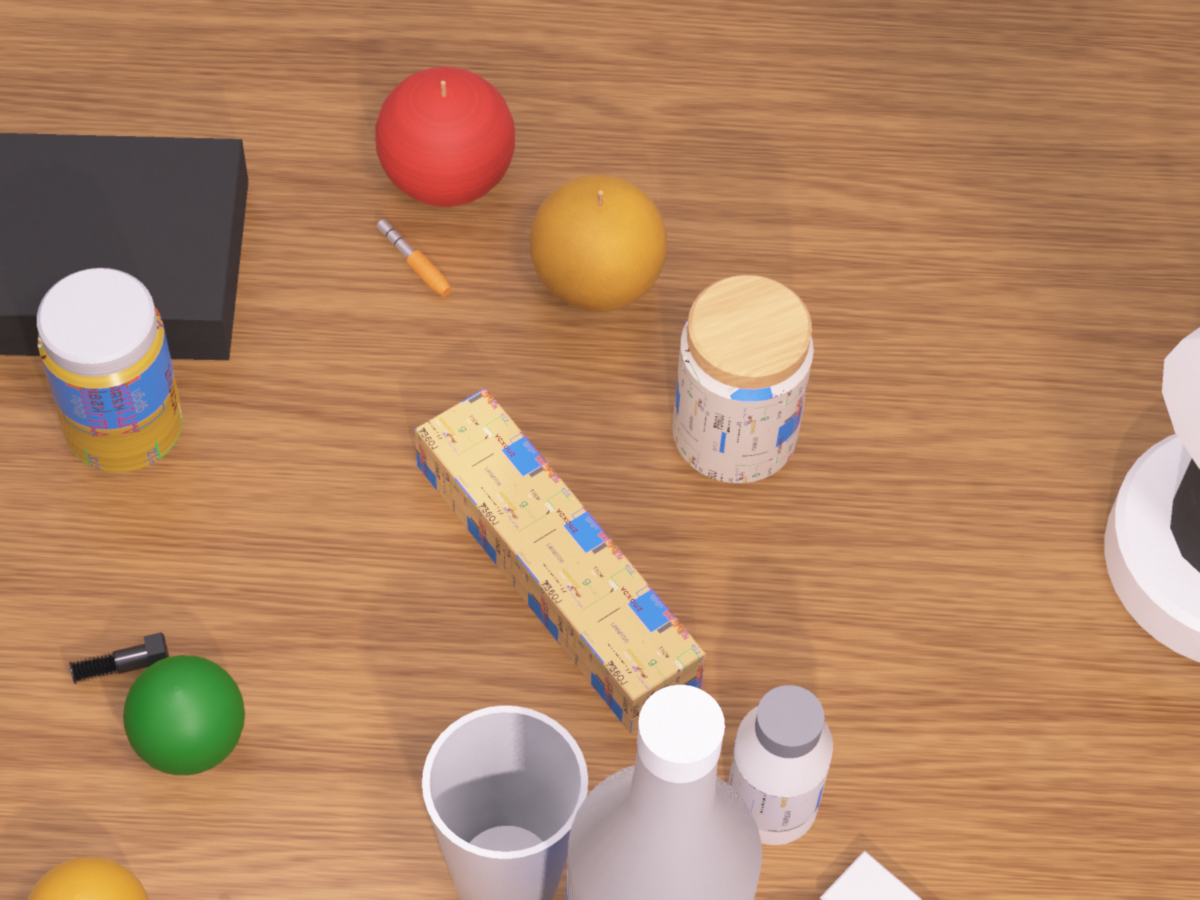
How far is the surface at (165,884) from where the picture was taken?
About 1139 mm.

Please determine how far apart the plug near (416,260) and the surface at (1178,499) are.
roughly 420 mm

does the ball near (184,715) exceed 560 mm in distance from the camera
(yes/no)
Yes

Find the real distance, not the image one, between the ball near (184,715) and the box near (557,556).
Around 196 mm, point to point.

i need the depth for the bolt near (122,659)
Close to 1183 mm.

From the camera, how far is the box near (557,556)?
Depth: 1193 mm.

